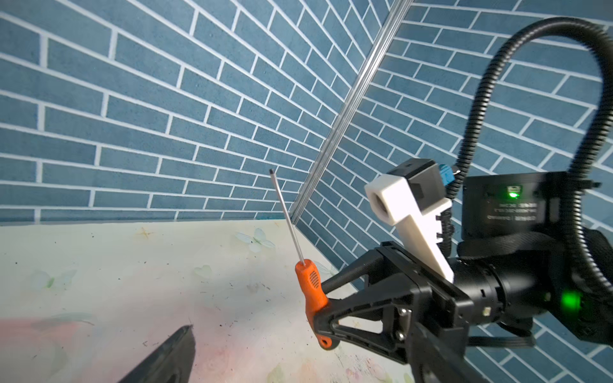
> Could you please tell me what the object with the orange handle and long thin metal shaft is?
It is a screwdriver.
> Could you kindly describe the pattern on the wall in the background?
The wall has a pattern of blue-grey rectangular bricks separated by pale lines.
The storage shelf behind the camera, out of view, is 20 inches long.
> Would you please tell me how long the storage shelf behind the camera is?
20 inches
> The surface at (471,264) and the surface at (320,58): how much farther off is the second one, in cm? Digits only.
34.7
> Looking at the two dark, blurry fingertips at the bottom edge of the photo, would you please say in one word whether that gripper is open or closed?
Open
